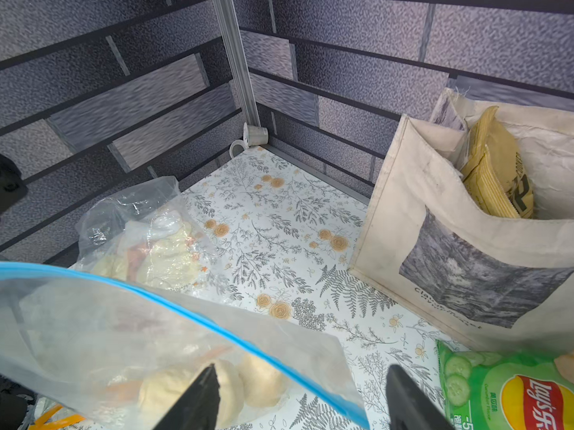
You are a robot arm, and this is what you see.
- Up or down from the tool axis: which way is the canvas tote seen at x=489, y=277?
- down
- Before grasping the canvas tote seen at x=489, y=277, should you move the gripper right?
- yep
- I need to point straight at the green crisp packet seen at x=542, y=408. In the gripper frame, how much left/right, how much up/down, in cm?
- 26.7 cm right / 20.7 cm down
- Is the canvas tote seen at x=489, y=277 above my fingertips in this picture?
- yep
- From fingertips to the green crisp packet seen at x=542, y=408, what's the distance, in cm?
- 35.7 cm
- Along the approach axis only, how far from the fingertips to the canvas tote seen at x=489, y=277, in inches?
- 7.9 in
